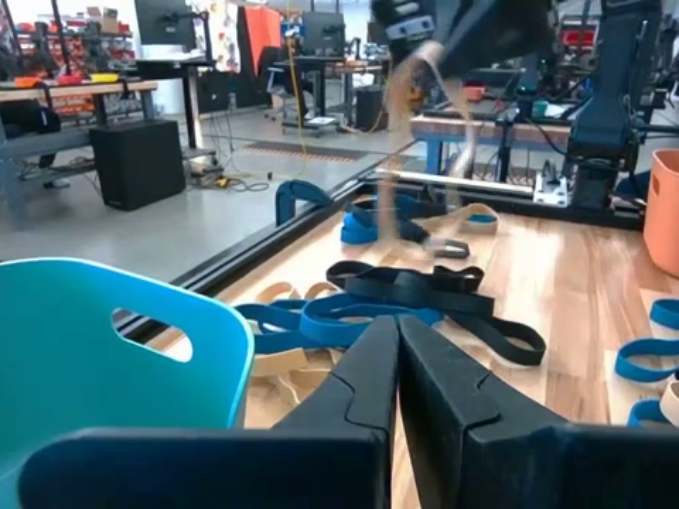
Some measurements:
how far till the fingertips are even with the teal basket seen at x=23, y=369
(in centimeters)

13.0

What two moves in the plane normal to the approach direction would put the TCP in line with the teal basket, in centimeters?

20.6 left; 9.6 down

